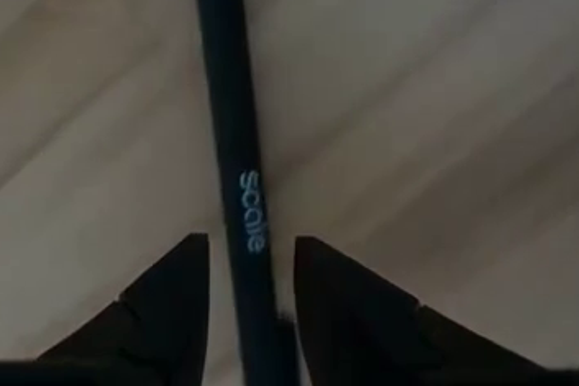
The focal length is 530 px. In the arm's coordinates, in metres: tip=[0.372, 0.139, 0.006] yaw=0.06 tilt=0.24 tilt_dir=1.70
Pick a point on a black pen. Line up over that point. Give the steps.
Black pen: at (232, 186)
Spot straight below the gripper: (258, 254)
Error right in the picture ≈ -0.006 m
Error up in the picture ≈ 0.015 m
Picture right, in the arm's axes = (cos(yaw), sin(yaw)) = (cos(0.06), sin(0.06)) = (0.998, 0.060)
Picture up, in the arm's axes = (-sin(yaw), cos(yaw)) = (-0.060, 0.998)
Move = error right × picture right + error up × picture up = -0.006 × (0.998, 0.060) + 0.015 × (-0.060, 0.998) = (-0.007, 0.015) m
Goal = tip + move = (0.372, 0.139) + (-0.007, 0.015) = (0.365, 0.154) m
Length of the move = √((-0.007)² + 0.015²) = 0.017 m
Lined up already (within 0.02 m)? 0.017 < 0.02, so yes
